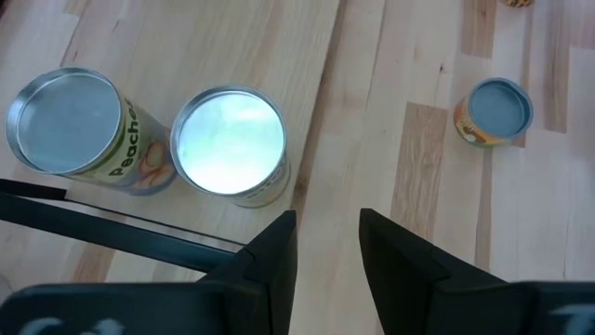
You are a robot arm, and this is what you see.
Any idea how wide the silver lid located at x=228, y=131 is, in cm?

6.6

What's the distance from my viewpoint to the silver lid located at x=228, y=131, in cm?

18.0

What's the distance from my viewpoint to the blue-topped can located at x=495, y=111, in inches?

12.0

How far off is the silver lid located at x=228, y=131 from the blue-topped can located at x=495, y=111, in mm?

275

